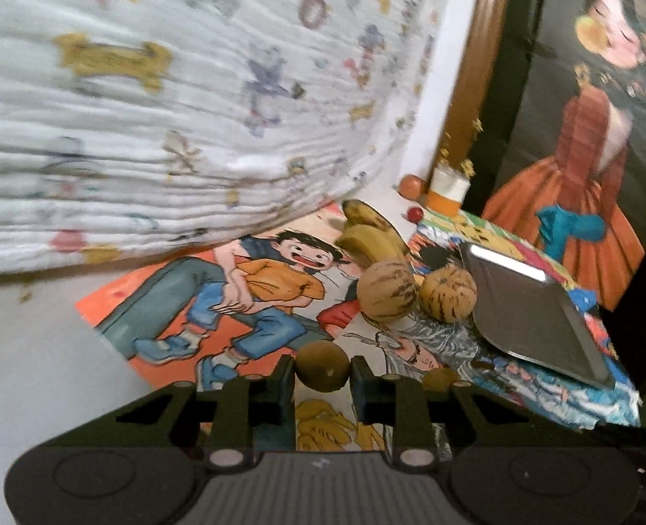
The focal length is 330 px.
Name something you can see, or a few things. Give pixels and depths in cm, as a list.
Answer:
- orange dress (581,178): 73.9 cm
- orange-and-white jar (445,191): 66.6 cm
- reddish apple (413,186): 72.1 cm
- small olive-brown round fruit (322,367): 12.7 cm
- cartoon-printed sheets (248,300): 24.5 cm
- small red round fruit (414,213): 57.3 cm

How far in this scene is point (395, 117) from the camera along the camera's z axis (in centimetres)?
50.7

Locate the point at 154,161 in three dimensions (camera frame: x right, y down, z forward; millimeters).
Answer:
(-105, -65, 177)

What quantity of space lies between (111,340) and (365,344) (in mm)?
175

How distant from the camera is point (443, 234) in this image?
1.821 ft

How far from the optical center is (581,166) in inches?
28.67

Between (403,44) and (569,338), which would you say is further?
(403,44)

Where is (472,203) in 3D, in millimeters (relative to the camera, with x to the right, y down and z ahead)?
(473, -195, 948)

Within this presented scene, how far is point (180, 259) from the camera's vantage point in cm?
25.7

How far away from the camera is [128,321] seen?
18.2 centimetres

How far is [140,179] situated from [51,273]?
8.6 cm

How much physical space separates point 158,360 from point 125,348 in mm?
24

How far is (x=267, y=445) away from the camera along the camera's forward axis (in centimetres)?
14.2

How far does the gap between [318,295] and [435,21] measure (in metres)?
0.595

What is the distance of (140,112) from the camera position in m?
0.152

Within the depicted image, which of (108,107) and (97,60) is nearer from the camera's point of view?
(97,60)

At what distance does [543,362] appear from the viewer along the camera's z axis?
25.3 centimetres

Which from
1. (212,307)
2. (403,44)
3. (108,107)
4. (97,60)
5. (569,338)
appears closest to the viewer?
(97,60)
